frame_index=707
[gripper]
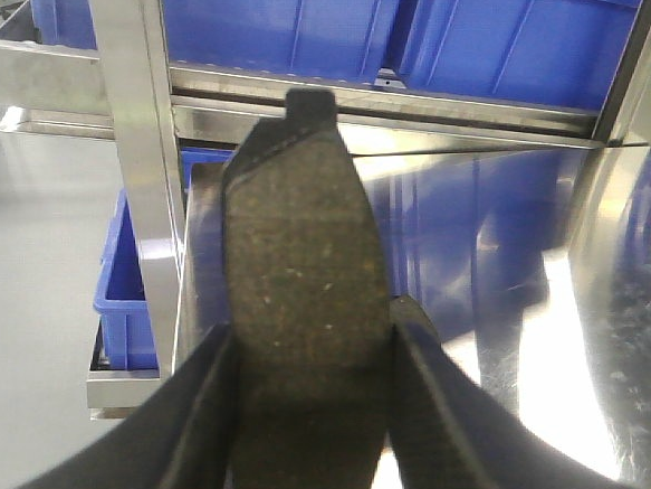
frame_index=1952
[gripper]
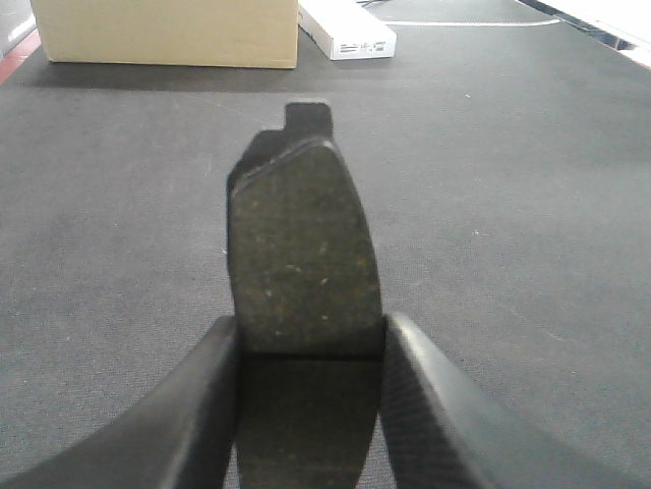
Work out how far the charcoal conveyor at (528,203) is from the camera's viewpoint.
61.3 cm
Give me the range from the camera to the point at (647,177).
67.8 cm
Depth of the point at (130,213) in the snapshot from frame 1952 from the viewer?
56.0 cm
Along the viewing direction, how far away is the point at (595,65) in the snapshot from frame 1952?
104.7 cm
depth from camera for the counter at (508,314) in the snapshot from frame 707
46.8 cm
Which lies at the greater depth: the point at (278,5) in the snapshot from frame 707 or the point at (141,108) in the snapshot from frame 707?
the point at (278,5) in the snapshot from frame 707
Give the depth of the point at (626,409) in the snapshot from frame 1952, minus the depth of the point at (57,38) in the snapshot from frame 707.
-26.9 cm
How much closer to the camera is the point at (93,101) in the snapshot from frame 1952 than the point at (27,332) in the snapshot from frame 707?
68.7 cm
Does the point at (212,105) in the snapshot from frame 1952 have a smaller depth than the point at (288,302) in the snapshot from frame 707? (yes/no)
no
